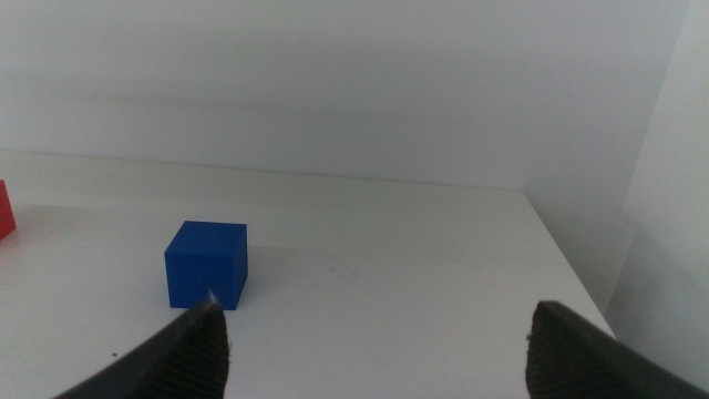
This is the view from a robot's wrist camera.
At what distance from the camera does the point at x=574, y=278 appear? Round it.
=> Approx. 47 centimetres
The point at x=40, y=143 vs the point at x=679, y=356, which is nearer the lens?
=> The point at x=679, y=356
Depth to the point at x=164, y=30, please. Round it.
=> Approx. 59 centimetres
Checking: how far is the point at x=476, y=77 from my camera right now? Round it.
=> Approx. 60 centimetres
